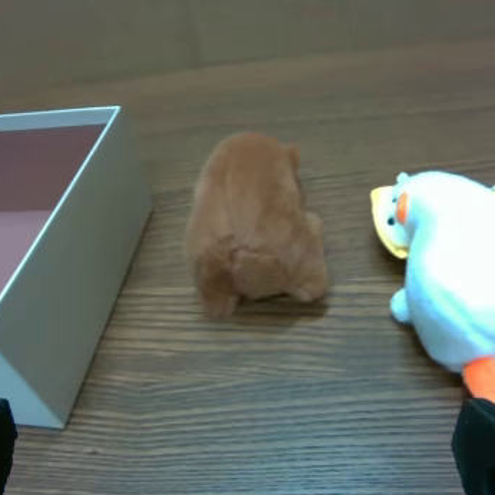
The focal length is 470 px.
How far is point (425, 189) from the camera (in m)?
0.254
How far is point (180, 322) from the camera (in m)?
0.299
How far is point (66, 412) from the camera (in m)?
0.259
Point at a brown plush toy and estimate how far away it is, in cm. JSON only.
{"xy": [255, 245], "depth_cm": 25.6}
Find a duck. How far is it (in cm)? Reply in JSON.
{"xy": [481, 299], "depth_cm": 20.8}
